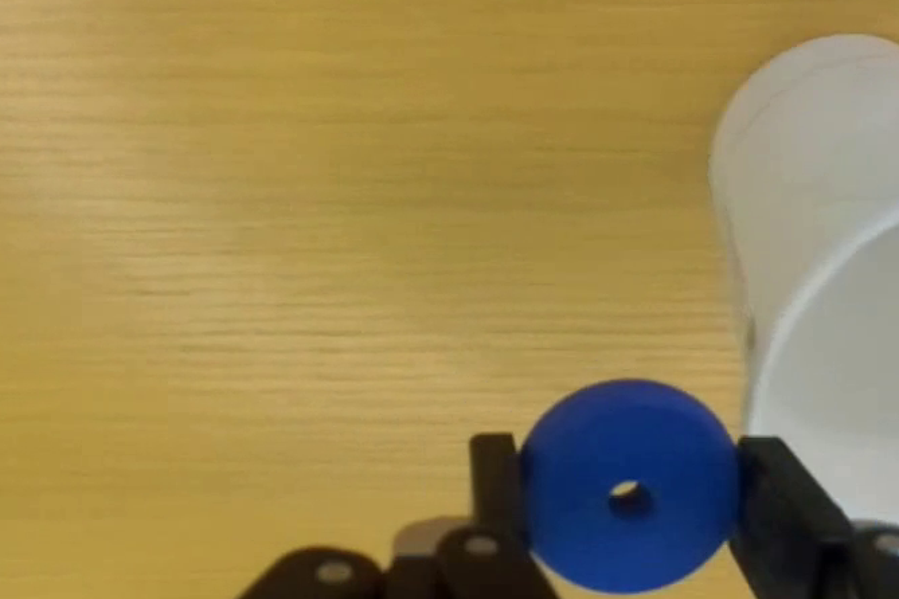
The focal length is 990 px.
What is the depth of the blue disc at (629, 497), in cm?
16.7
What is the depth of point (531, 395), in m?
0.31
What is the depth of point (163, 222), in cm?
27.9
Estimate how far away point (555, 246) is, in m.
0.28
